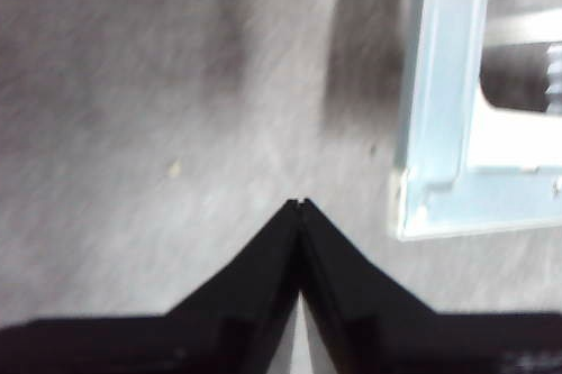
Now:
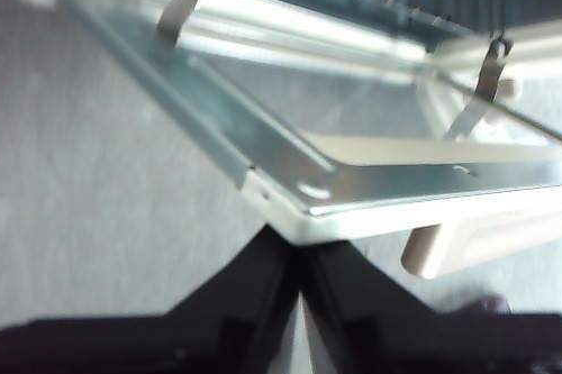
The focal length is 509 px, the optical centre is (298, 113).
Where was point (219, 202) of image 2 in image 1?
[509, 46]
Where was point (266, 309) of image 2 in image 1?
on the gripper
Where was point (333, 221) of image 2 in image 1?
moved
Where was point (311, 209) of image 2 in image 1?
moved
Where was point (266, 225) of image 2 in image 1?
on the gripper
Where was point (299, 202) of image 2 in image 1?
moved
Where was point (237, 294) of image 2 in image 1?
on the gripper
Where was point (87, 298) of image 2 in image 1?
[385, 114]
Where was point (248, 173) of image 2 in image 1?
moved
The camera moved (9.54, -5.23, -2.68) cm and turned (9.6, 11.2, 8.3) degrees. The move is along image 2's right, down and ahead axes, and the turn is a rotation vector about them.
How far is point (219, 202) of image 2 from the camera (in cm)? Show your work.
In image 1: (509, 46)
Lens distortion: small
With the camera's turn undone = (509, 46) rotated by (-9.6, -11.2, -8.3) degrees = (393, 112)
Shift in x = 393 − 219 = 174 px
Pixels from centre = 393 − 298 = 95 px
Depth = (focal length × move right − pixels from centre × move ahead) ÷ shift = (509 × 9.54 − 95 × (-2.68)) ÷ 174 = (4855.86 − (-254.6)) ÷ 174 = 5110.46 ÷ 174 = 29.4 cm
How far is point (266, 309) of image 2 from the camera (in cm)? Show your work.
In image 1: it moves with the camera, so can't triangulate
Depth by eye ≈ 8.1 cm
